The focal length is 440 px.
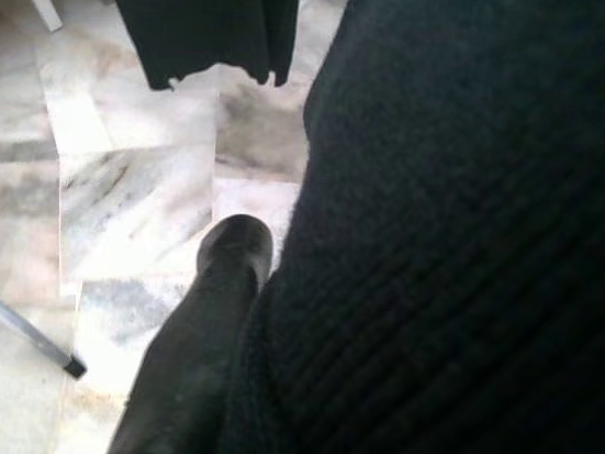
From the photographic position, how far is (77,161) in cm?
95.7

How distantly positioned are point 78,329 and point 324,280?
81.6 centimetres

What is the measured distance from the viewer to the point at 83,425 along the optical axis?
684 mm

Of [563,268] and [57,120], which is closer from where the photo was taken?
[563,268]

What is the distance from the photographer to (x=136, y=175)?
93.8cm

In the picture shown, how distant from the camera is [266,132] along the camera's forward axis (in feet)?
3.28

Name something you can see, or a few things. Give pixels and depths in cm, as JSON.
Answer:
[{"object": "cloth", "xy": [459, 234], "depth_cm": 6.1}]

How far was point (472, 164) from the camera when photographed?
62 millimetres

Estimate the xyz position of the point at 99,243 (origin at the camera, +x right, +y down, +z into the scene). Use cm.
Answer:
(-40.0, 3.3, 85.3)

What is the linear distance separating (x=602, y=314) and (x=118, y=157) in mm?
1013

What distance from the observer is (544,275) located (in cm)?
7.4

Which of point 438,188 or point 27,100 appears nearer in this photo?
point 438,188

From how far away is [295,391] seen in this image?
7.1 cm

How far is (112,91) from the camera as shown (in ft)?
3.51

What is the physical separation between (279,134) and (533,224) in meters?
0.96

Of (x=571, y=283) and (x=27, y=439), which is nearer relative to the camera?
(x=571, y=283)

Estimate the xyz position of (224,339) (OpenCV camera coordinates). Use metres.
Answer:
(-0.014, 0.020, 0.077)

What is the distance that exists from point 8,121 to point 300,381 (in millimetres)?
1213
